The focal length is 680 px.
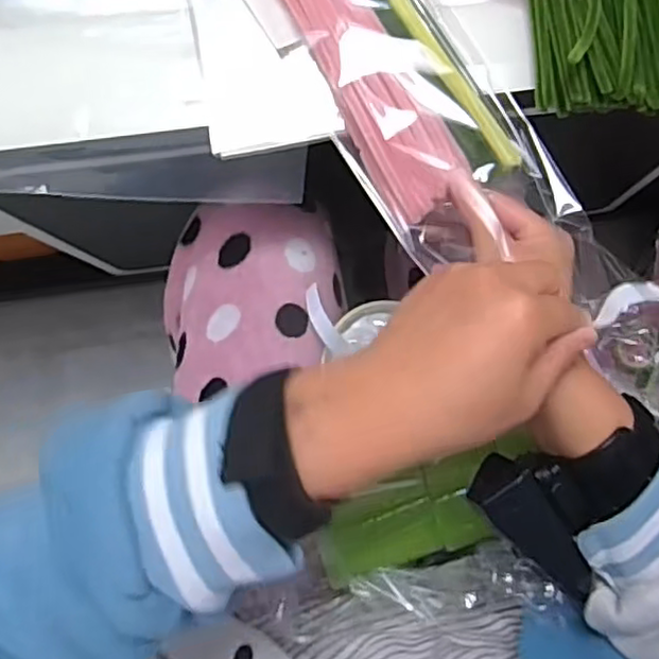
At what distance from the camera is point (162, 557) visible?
0.278m

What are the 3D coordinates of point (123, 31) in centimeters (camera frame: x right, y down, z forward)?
(-13.2, -19.7, 42.9)

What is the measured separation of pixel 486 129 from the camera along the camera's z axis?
1.239ft

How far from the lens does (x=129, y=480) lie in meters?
0.278

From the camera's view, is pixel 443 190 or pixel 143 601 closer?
pixel 143 601

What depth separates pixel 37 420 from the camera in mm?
1042

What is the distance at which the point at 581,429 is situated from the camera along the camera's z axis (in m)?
0.345

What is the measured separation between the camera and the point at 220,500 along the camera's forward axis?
27.6cm

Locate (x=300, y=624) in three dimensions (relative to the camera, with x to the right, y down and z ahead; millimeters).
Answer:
(-11, 164, 464)

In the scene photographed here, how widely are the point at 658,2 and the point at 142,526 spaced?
1.320 ft

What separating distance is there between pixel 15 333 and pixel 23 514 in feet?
2.592

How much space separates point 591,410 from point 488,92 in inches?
7.37

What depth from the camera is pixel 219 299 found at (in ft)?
1.701

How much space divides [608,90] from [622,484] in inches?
8.76

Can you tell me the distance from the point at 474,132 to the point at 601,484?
196 mm

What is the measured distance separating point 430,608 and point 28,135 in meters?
0.375

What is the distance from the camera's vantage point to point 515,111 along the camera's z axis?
383 mm

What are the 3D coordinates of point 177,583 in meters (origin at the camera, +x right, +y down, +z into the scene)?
(-0.051, 0.084, 0.281)

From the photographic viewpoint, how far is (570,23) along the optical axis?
391mm
